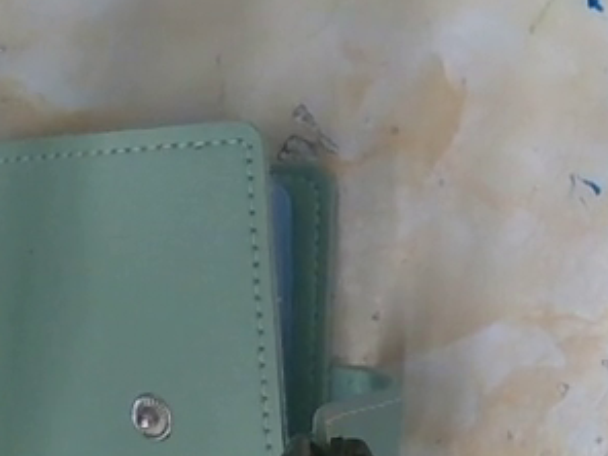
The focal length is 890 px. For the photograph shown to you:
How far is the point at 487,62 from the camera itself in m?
0.176

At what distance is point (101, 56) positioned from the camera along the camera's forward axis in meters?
0.193

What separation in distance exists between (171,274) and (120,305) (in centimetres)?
1.2

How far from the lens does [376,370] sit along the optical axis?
184mm

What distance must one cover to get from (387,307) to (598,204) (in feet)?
0.154

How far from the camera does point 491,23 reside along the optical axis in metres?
0.175

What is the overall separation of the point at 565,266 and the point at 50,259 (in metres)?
0.101

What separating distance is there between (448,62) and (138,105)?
0.065 metres

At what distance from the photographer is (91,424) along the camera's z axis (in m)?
0.172

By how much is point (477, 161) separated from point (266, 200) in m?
0.046

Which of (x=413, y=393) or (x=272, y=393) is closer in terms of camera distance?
(x=272, y=393)

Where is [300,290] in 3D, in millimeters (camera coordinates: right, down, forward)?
(0, 13, 184)

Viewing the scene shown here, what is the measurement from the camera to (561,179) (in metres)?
0.174

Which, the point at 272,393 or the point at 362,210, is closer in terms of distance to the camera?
the point at 272,393

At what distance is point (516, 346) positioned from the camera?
178mm

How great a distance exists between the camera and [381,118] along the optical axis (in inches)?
7.13

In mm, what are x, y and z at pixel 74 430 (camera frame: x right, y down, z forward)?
(-45, 40, 173)

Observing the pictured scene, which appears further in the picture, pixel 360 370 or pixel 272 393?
pixel 360 370

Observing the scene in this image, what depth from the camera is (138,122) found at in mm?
192

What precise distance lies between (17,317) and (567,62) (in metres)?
0.118

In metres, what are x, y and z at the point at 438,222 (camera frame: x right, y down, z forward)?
(0.027, -0.001, 0.180)
